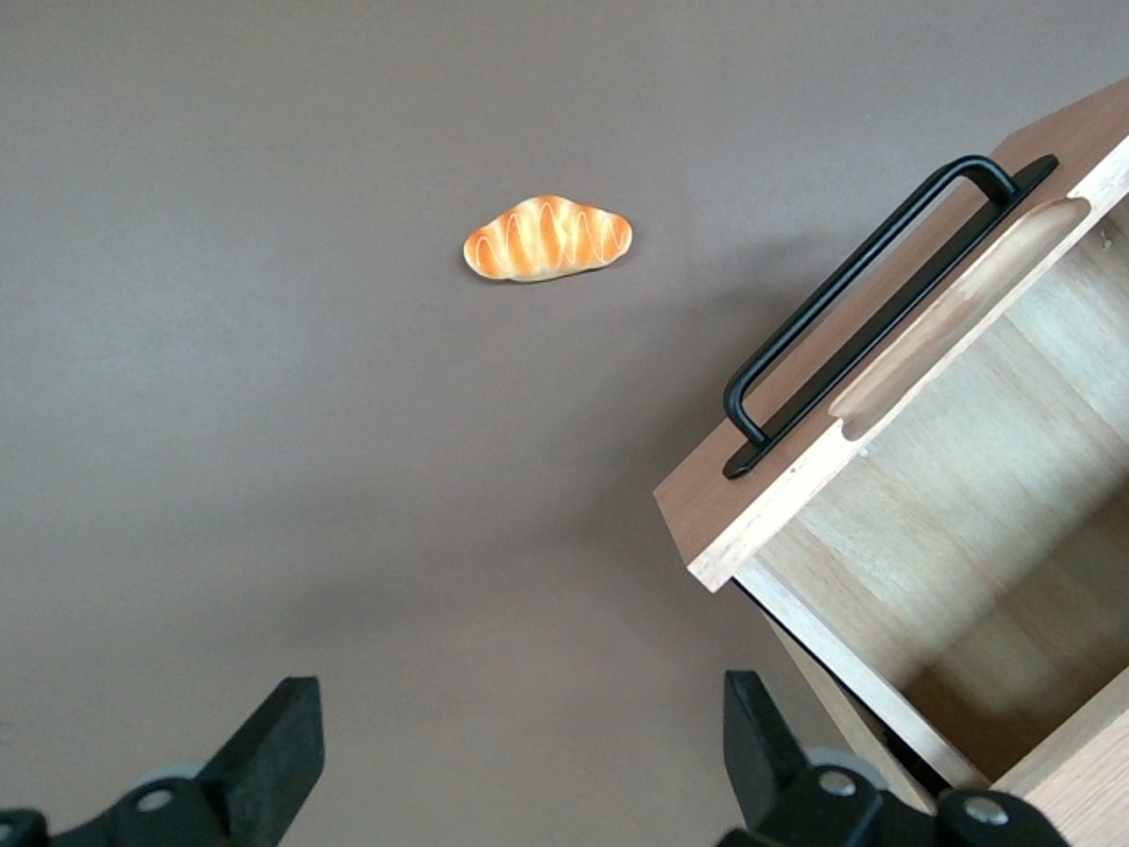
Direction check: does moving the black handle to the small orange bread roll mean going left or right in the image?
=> Left
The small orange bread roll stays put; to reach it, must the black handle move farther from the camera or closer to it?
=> Farther
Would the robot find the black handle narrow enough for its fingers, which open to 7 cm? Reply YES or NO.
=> YES
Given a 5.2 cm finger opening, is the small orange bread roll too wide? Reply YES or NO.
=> YES
